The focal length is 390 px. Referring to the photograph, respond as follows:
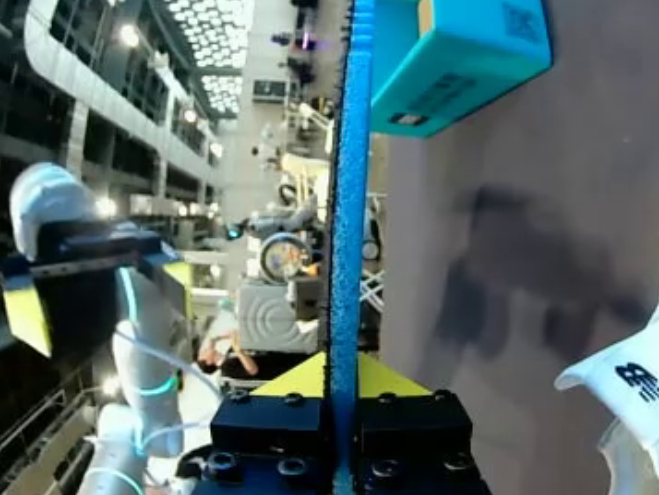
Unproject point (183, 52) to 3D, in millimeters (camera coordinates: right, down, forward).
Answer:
(-3016, -3883, 6786)

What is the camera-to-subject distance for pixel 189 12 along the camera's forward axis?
6.22m

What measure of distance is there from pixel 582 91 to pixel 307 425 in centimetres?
36.8

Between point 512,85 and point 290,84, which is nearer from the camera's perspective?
point 512,85

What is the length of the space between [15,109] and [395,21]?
17.557 ft

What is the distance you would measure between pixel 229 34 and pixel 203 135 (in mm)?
2086

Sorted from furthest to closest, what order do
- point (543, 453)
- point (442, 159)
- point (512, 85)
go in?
point (442, 159)
point (512, 85)
point (543, 453)

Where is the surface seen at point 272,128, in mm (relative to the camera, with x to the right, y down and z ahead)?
(-1036, -2114, 6670)

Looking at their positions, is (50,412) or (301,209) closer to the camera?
(301,209)

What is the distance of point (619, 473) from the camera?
0.14 metres

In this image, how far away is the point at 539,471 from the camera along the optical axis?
321 millimetres

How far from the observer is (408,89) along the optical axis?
0.44 meters

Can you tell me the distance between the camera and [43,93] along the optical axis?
4104 millimetres

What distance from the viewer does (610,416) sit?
24.5 cm

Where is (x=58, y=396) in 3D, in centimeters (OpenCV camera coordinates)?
(-429.8, 246.4, 475.4)

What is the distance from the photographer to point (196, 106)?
7.12 meters

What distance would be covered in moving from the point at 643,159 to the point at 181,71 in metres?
8.27

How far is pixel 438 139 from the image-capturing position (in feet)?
2.02

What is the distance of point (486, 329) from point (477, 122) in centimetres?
28.1

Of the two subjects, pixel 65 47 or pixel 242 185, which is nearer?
pixel 65 47

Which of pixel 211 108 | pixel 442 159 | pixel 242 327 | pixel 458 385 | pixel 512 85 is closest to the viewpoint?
pixel 512 85

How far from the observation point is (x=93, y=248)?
25.1 centimetres

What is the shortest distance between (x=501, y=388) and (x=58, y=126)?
6.30 meters
